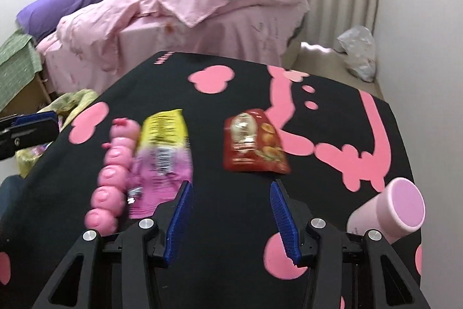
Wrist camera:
To push the pink cup off the farther of the photo's left and right edges, which side of it do I poke, left or right? Right
For an observer opposite the camera and looking at it, does the red snack packet at pixel <254, 141> appear to the right of the pink cup? Yes
If a torch held at the camera lights two identical objects, which ends up lit more weakly, the red snack packet at pixel <254, 141> or the pink cup? The red snack packet
